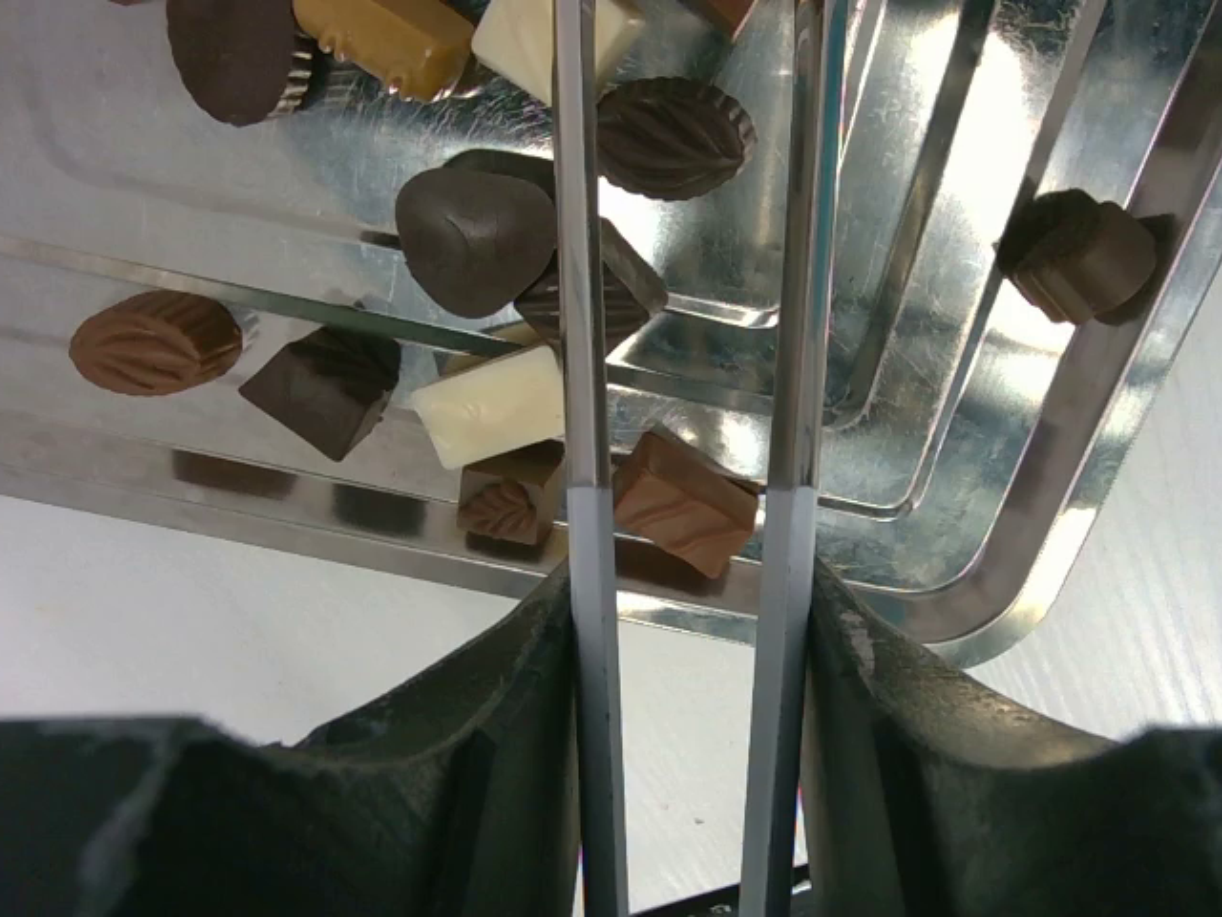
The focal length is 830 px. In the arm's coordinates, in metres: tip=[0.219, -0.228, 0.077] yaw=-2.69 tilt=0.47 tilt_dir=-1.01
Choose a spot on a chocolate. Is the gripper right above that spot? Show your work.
Chocolate: pixel (153, 344)
Where the gripper would land: (710, 429)
Offset right in the image ≈ -0.128 m
Offset up in the image ≈ 0.028 m
Image right, in the arm's axes = (cos(yaw), sin(yaw)) = (cos(-2.69), sin(-2.69)) = (-0.900, -0.436)
Image up, in the arm's axes = (-sin(yaw), cos(yaw)) = (0.436, -0.900)
Move = offset right · image right + offset up · image up = -0.128 · (-0.900, -0.436) + 0.028 · (0.436, -0.900) = (0.127, 0.031) m
Goal = tip + move = (0.219, -0.228) + (0.127, 0.031) = (0.346, -0.197) m
Length of the move = √(0.127² + 0.031²) = 0.131 m
Lined up (within 0.02 m)? 0.131 ≥ 0.02, so no
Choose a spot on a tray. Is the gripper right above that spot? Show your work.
Tray: pixel (1127, 100)
Where the gripper would land: (710, 429)
Offset right in the image ≈ 0.089 m
Offset up in the image ≈ 0.077 m
Image right, in the arm's axes = (cos(yaw), sin(yaw)) = (cos(-2.69), sin(-2.69)) = (-0.900, -0.436)
Image up, in the arm's axes = (-sin(yaw), cos(yaw)) = (0.436, -0.900)
Move = offset right · image right + offset up · image up = 0.089 · (-0.900, -0.436) + 0.077 · (0.436, -0.900) = (-0.047, -0.108) m
Goal = tip + move = (0.219, -0.228) + (-0.047, -0.108) = (0.172, -0.336) m
Length of the move = √((-0.047)² + (-0.108)²) = 0.118 m
Lined up (within 0.02 m)? 0.118 ≥ 0.02, so no
